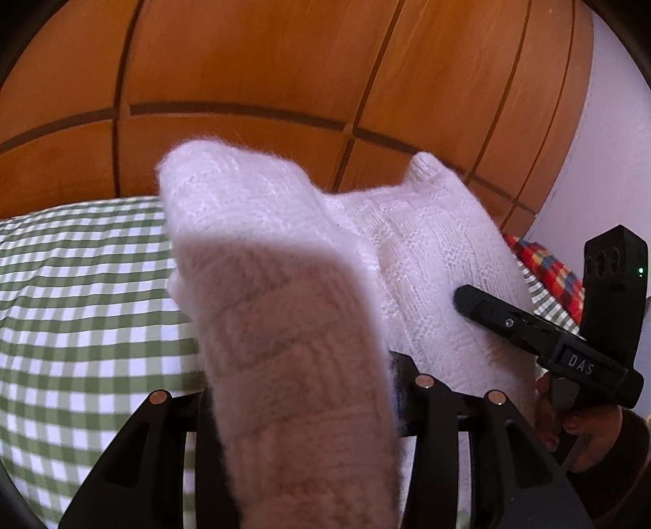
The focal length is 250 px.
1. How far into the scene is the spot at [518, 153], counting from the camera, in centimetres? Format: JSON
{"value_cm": 57.6}
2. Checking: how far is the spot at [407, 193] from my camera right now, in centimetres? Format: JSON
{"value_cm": 17.2}
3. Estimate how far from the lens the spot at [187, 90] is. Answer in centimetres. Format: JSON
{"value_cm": 24.7}
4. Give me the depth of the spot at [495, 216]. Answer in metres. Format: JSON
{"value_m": 0.754}
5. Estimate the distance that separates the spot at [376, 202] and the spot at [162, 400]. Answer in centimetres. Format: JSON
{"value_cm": 16.4}
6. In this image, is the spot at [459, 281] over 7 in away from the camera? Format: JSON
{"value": false}
